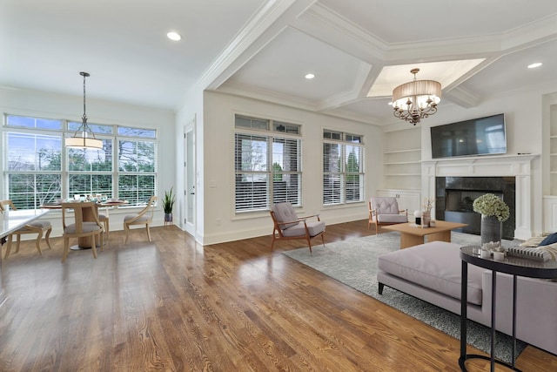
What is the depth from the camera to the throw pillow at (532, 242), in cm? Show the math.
Edge pixels: (520, 244), (543, 239)
Actual size across the line of sight ≈ 23.8 cm
Apparent size = √((543 - 520)² + (244 - 239)²) = 24 px
Focal length ≈ 250 px
Depth = focal length · actual size / apparent size = 250 · 23.8 / 24 = 247.9 cm
